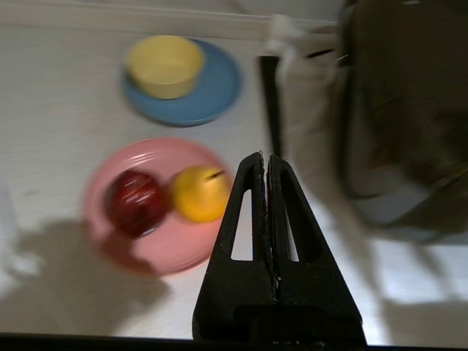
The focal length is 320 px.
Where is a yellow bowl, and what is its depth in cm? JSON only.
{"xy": [165, 56], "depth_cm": 51.9}
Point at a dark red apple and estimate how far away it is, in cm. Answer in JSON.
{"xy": [137, 201], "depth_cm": 32.5}
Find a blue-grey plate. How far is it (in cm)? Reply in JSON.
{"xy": [189, 111], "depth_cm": 49.9}
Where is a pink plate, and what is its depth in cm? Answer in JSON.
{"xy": [165, 252], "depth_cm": 37.6}
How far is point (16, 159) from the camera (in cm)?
41.6
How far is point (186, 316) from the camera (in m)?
0.350
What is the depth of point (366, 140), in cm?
34.8
